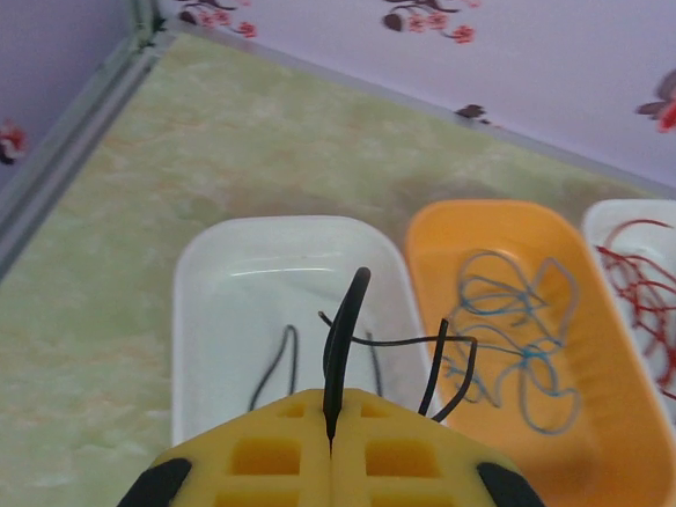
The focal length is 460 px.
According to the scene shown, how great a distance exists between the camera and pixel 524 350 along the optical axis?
39.5 centimetres

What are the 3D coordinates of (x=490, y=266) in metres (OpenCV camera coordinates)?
(0.142, 0.012, 0.428)

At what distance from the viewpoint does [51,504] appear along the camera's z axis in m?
0.276

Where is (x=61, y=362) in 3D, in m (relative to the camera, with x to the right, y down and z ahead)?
(-0.194, 0.077, 0.314)

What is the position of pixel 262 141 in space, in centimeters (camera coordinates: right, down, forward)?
(-7.5, -11.0, 44.6)

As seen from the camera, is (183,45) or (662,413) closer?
(662,413)

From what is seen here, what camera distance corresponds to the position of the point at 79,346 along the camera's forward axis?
0.321 m

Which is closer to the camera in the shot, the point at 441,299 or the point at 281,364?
the point at 281,364

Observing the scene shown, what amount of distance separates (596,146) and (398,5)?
0.961ft

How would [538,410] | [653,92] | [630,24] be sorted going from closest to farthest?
1. [538,410]
2. [630,24]
3. [653,92]

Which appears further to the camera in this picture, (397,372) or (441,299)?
(441,299)

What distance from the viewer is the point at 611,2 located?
1.370 feet

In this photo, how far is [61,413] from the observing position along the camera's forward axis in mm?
300

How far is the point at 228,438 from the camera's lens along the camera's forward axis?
0.232 ft

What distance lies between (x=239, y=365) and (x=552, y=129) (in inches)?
17.82

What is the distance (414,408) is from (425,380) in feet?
0.090

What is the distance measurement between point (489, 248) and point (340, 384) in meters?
0.379

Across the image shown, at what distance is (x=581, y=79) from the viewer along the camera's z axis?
0.484 metres

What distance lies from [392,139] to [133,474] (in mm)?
381

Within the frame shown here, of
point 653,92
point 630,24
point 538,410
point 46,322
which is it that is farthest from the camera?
point 653,92

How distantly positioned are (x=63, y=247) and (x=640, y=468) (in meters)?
0.461

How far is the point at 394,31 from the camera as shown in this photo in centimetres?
48.6

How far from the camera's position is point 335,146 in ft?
1.521
